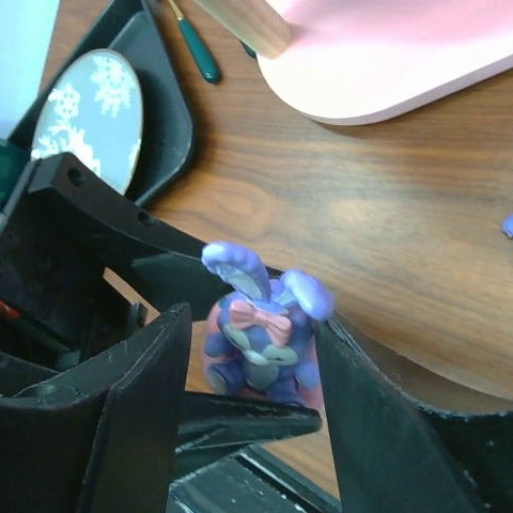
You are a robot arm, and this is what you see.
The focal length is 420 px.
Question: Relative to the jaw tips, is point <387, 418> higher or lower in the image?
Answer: In the image, point <387, 418> appears lower than the jaw tips.

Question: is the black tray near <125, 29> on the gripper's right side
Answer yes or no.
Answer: no

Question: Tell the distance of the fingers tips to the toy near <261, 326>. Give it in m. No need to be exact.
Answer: About 0.01 m from the toy near <261, 326>.

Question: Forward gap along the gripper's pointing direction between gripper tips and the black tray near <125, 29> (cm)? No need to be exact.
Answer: Looks like 42 cm.

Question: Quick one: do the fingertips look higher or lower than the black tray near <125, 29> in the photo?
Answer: The fingertips are lower in the photo.

